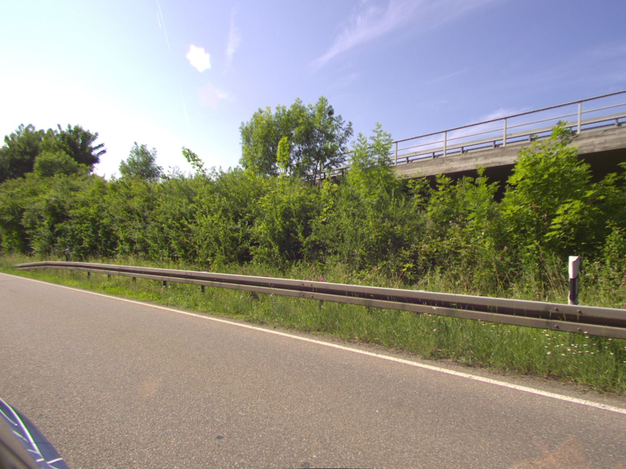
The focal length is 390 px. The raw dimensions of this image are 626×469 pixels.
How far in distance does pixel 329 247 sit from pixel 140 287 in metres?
5.70

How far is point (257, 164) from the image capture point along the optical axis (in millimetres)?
17836

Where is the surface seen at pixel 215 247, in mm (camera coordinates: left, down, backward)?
(3397, 430, -13920)

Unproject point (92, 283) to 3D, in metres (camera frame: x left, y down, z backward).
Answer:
(7.31, 1.58, -13.36)

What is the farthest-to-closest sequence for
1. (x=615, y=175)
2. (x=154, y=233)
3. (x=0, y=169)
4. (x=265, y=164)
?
(x=0, y=169) → (x=265, y=164) → (x=154, y=233) → (x=615, y=175)

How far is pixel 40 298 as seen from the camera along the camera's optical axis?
11307 millimetres

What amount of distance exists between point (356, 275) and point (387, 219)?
1668 millimetres

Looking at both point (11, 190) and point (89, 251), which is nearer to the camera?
point (89, 251)

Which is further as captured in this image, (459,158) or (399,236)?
(459,158)

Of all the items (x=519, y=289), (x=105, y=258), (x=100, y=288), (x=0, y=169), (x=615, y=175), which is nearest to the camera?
(x=519, y=289)

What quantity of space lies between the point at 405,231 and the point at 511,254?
242 centimetres

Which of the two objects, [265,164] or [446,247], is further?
[265,164]

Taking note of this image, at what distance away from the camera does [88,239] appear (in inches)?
815

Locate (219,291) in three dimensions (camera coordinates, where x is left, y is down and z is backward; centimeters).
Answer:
(226, 135, -960)

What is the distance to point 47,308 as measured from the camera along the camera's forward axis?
946 centimetres

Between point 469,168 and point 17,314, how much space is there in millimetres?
14323

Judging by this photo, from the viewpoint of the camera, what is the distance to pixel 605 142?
11.6 m

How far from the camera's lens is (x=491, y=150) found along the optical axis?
46.3 ft

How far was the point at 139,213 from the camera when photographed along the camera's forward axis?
18096mm

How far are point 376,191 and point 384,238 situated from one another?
65.0 inches

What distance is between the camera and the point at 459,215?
9.92 metres

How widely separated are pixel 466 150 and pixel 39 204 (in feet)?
76.2

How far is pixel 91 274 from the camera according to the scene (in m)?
15.3
